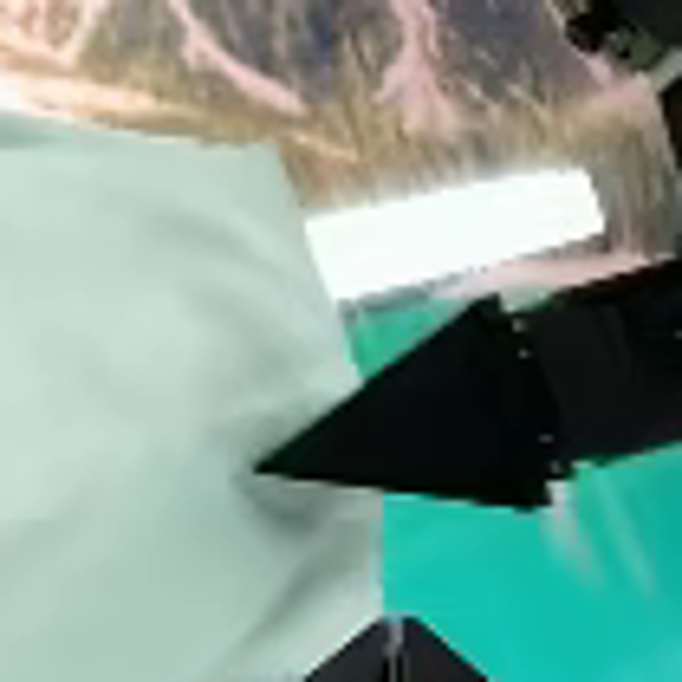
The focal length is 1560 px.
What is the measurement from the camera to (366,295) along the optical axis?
608 millimetres

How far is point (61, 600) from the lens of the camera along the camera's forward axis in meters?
0.429

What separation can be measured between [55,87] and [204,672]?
7.90 inches

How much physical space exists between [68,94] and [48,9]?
0.098 feet

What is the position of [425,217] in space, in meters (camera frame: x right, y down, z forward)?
(0.035, -0.051, 0.646)

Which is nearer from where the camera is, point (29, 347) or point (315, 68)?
point (29, 347)

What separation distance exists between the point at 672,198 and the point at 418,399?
0.373m

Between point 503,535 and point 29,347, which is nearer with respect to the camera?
point 29,347

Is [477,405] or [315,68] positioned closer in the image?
[477,405]

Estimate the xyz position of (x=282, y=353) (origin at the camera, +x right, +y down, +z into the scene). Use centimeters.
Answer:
(-1.9, 0.4, 51.5)

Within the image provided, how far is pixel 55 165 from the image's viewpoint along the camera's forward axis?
0.467 metres

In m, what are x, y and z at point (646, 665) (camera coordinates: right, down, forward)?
(0.133, 0.142, 0.671)

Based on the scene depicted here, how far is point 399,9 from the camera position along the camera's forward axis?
2.196 feet

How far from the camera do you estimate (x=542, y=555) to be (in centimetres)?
64.0

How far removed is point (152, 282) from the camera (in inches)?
18.94

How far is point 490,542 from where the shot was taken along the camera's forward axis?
2.032ft

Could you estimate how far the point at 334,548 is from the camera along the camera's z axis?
20.32 inches

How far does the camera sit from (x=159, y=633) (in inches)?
17.96

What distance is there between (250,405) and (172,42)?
0.153 m

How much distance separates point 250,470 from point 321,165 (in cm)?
16.5

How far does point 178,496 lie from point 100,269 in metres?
0.071
